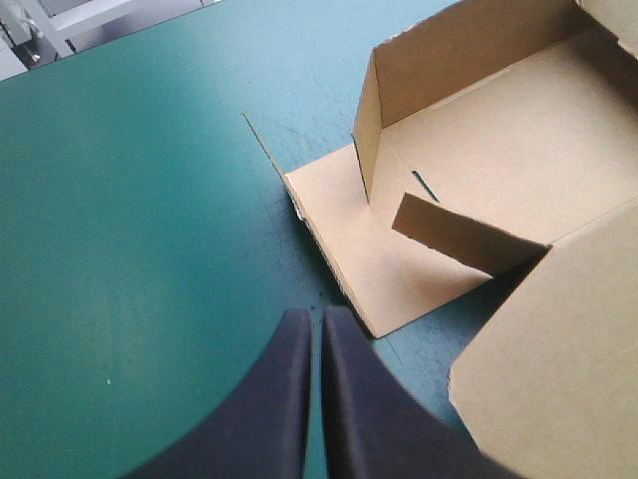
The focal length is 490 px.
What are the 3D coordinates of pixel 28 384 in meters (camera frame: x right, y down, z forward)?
(-0.229, 0.136, 0.398)

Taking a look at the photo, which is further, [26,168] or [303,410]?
[26,168]

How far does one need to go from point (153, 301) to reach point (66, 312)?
7.8cm

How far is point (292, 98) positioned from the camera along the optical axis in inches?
20.58

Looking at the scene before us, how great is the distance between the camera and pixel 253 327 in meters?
0.392

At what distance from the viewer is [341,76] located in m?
0.528

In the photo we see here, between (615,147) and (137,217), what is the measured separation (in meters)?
0.430

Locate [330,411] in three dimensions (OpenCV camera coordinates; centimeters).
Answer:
(0.3, 3.7, 9.4)

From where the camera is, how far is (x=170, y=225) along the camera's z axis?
460mm

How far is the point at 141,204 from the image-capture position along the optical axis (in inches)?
18.88

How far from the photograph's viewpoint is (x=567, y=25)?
1.514 ft

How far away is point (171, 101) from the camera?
1.808 feet

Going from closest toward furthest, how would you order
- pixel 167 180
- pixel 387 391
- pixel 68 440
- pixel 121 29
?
pixel 387 391, pixel 68 440, pixel 167 180, pixel 121 29

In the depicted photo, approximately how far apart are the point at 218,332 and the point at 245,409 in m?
0.333

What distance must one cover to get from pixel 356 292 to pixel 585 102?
27.1 cm

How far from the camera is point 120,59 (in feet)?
1.987

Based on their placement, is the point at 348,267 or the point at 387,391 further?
the point at 348,267

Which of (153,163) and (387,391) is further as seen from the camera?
(153,163)

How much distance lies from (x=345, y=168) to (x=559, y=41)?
24.0 cm

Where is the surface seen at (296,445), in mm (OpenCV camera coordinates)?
(-2, 31, 67)

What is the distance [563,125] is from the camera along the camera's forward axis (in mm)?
439

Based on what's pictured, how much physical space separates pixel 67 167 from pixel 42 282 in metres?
0.135

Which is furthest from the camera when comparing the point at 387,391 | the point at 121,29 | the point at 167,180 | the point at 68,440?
the point at 121,29
